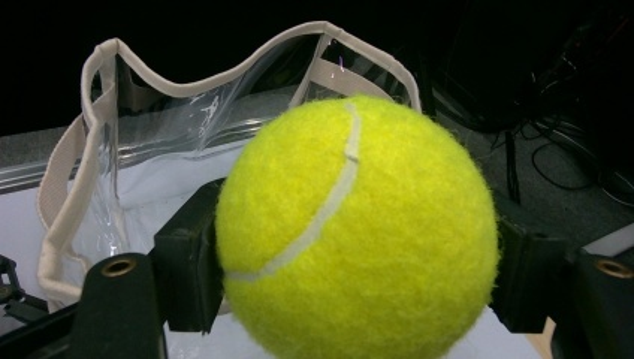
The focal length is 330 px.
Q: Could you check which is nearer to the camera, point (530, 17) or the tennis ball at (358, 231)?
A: the tennis ball at (358, 231)
